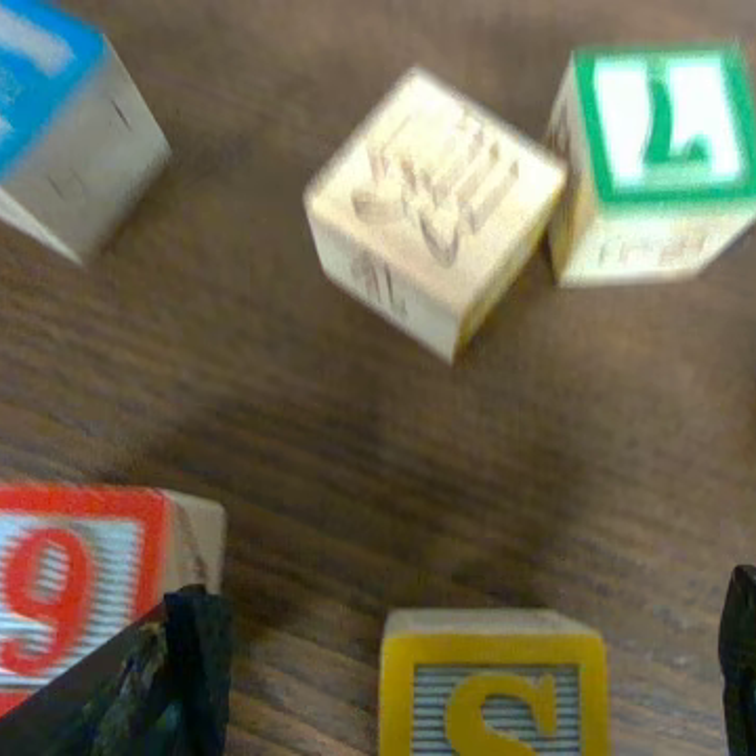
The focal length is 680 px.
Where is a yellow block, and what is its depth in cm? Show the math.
Location: (490, 670)
Edge pixels: (381, 682), (605, 682)
Size in the image = 605 − 381 = 224 px
True size ≈ 3.1 cm
Distance = focal length × true size / size in the image = 680 × 3.1 / 224 = 9.4 cm
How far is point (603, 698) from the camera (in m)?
0.09
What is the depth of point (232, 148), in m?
0.15
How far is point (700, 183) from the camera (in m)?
0.12
